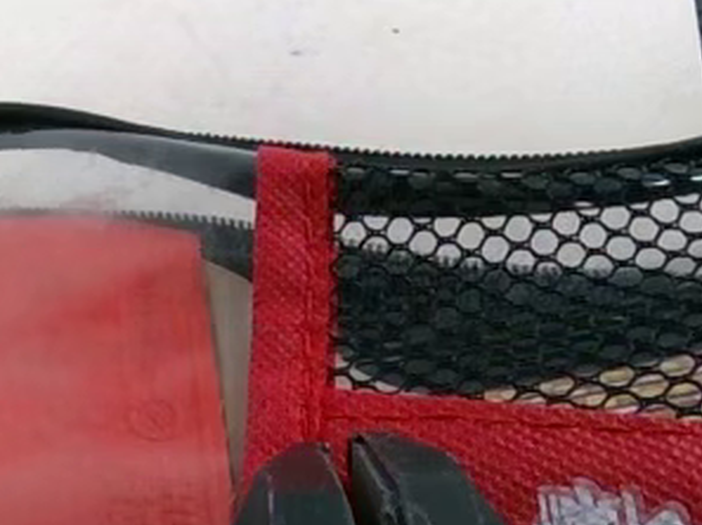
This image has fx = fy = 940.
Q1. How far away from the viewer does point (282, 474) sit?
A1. Maybe 8.4cm.

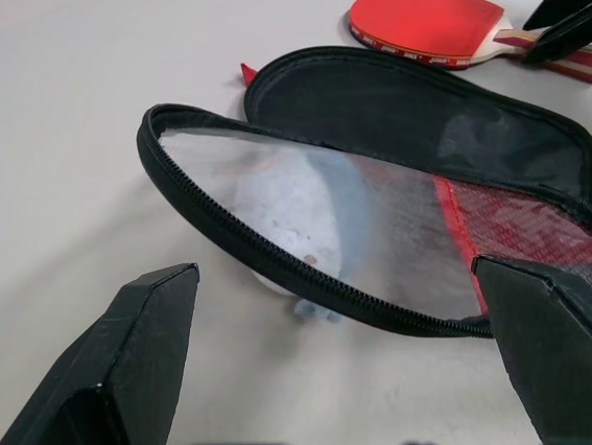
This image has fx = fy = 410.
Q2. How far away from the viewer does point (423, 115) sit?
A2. Maybe 30.6cm.

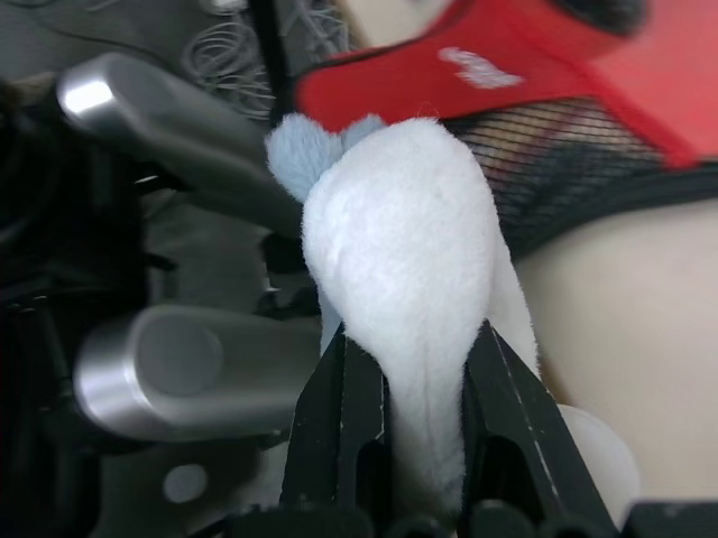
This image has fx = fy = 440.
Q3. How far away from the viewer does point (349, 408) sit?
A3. Maybe 6.2cm.

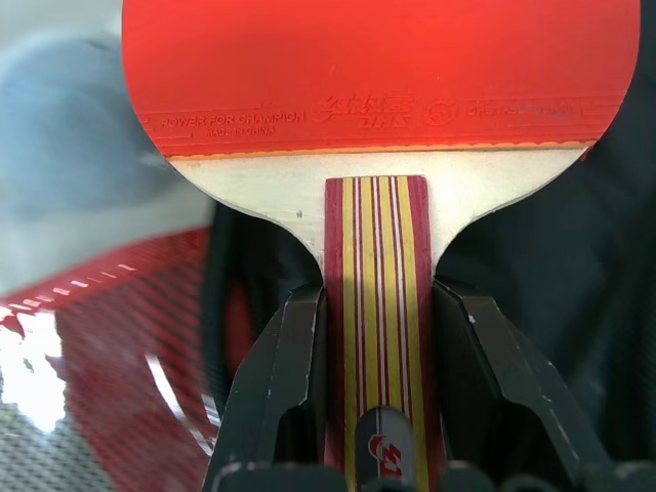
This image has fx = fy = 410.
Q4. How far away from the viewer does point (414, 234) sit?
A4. Maybe 9.3cm.

